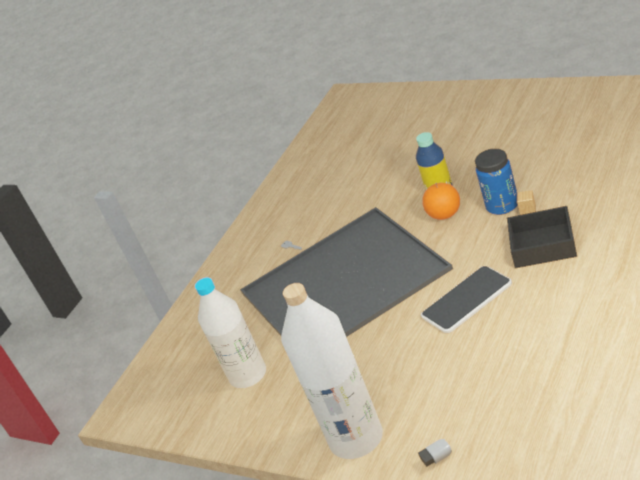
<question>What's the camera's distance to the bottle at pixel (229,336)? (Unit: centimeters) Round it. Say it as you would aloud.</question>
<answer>One hundred seventy-six centimetres.</answer>
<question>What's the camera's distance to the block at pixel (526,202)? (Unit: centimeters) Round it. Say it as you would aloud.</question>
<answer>One hundred ninety-three centimetres.</answer>
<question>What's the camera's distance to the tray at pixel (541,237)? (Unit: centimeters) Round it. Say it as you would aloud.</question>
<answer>One hundred eighty-nine centimetres.</answer>
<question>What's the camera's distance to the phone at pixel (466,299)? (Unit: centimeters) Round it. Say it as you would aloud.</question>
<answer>One hundred eighty-two centimetres.</answer>
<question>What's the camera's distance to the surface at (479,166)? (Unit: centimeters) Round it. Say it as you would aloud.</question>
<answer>One hundred ninety-two centimetres.</answer>
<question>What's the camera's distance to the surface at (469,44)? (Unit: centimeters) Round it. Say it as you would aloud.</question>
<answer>Four hundred thirty-eight centimetres.</answer>
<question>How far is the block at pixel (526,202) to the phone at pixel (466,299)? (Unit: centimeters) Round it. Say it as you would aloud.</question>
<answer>Twenty-four centimetres.</answer>
